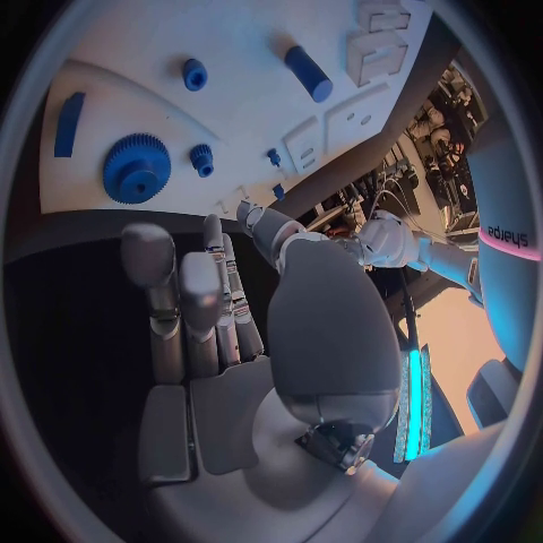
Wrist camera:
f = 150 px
### Guess how far the point at column 394, row 186 is from the lens.
1) 47.1 cm 2) 102.6 cm 3) 9.9 cm 4) 21.6 cm
2

### What's the depth of the point at column 208, row 123 in this frame?
1) 6.1 cm 2) 10.0 cm 3) 26.7 cm 4) 16.4 cm
2

### Estimate the camera's range to the point at column 294, row 163.
1) 78.8 cm 2) 12.7 cm 3) 23.3 cm 4) 42.9 cm
3

### Guess how far the point at column 260, row 173 is from the lens.
1) 12.7 cm 2) 22.9 cm
2

### Give me the direct distance from the point at column 335, row 120 to the point at column 260, row 173.
1) 18.8 cm 2) 13.3 cm
2

### Camera-to-point at column 147, row 162 range?
1) 8.7 cm 2) 4.3 cm
1

